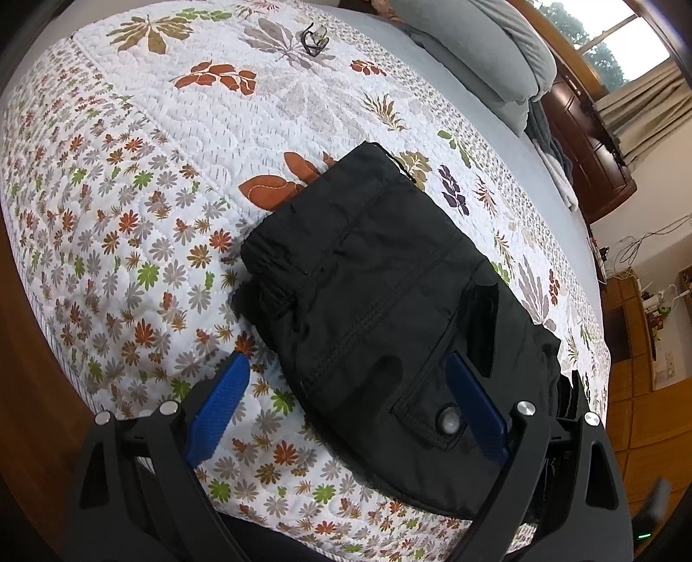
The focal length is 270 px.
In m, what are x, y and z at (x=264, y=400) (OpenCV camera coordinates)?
(-0.044, 0.062, 0.127)

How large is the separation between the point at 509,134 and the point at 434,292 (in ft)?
3.363

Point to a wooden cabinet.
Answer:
(593,143)

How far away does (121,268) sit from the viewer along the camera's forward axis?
0.106 metres

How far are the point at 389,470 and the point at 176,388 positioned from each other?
12.3cm

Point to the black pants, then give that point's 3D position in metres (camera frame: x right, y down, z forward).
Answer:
(376,294), at (0.015, 0.005, 0.139)

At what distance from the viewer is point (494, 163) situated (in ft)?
1.716

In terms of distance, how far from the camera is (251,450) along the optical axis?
0.115 meters

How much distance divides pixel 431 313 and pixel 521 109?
3.764ft

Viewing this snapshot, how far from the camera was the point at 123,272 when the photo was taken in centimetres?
10.6

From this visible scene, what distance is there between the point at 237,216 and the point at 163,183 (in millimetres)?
55

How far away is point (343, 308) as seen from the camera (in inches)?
5.05

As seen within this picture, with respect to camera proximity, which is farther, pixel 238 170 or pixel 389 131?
pixel 389 131

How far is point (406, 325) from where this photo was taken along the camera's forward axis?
5.60 inches

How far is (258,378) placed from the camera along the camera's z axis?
13.0 centimetres

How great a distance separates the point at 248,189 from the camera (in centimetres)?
15.8

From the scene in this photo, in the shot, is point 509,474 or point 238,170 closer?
point 509,474

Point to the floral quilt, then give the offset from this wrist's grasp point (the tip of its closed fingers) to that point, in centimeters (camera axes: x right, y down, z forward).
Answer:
[151,207], offset (-11.3, -7.9, -1.2)

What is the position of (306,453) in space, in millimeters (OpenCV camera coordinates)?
(-23, 94, 126)

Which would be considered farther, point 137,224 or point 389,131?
point 389,131
